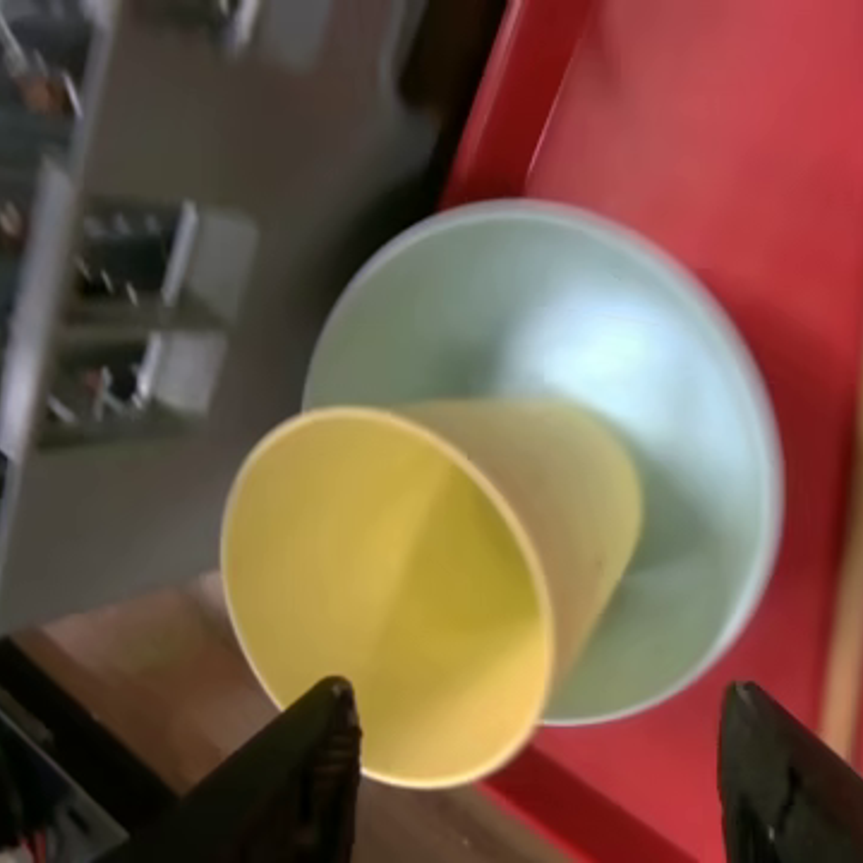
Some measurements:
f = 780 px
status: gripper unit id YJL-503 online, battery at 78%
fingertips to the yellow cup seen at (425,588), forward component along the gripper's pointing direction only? Still 8.8 centimetres.
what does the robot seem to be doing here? it seems to be handling a yellow cup in or over a pale green bowl on a red tray.
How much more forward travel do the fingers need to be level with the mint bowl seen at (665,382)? The mint bowl seen at (665,382) is 11.5 centimetres ahead.
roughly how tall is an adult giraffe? about 4.5 to 5.5 metres
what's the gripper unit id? it's YJL-503
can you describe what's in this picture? a close-up view from above shows a cup tilted in or over a rounded bowl, with a red tray-like surface beneath and dark gripper fingers at the bottom edge.
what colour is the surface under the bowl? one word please red
